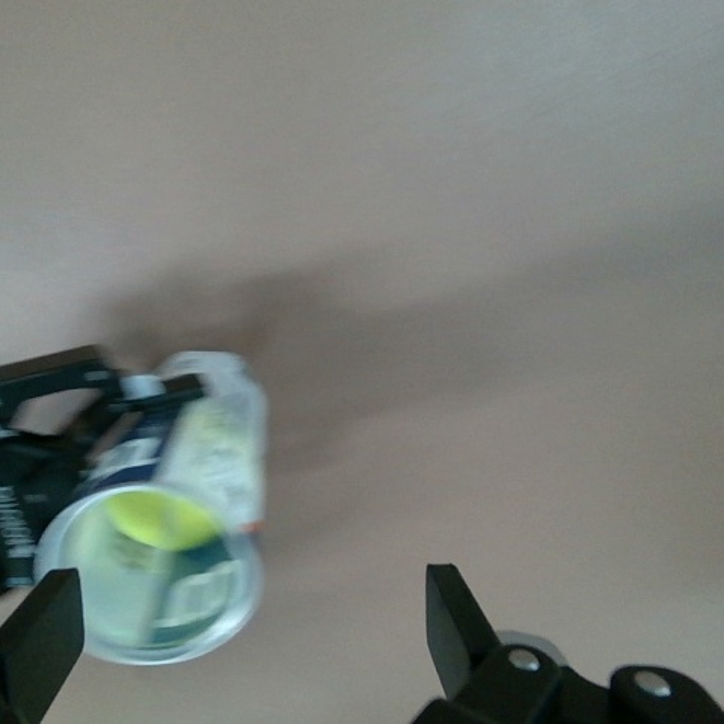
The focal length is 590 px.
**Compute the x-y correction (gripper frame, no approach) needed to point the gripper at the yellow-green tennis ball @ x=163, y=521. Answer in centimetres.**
Left: 4.7 cm, down: 2.3 cm

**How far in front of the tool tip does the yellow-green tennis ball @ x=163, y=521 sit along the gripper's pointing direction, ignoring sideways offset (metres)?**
0.099 m

